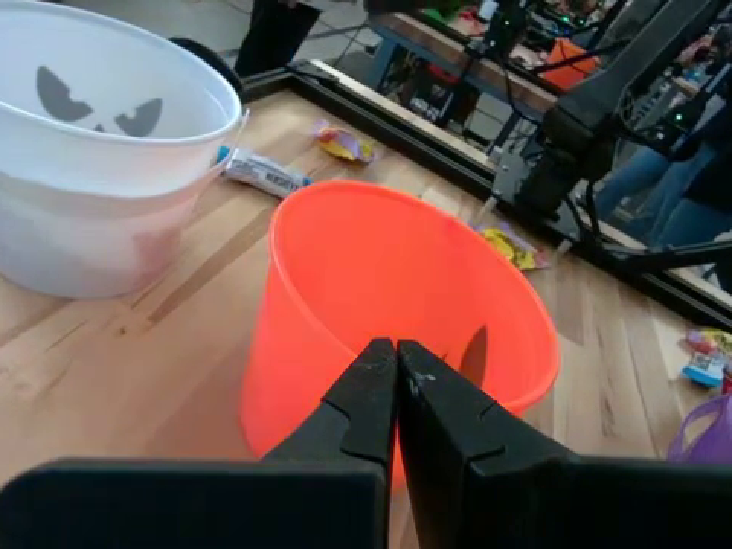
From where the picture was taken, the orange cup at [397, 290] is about 0.306 meters away.
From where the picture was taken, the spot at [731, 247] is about 0.585 meters away.
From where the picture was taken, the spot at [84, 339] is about 0.262 meters away.
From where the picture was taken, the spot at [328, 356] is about 0.176 meters away.
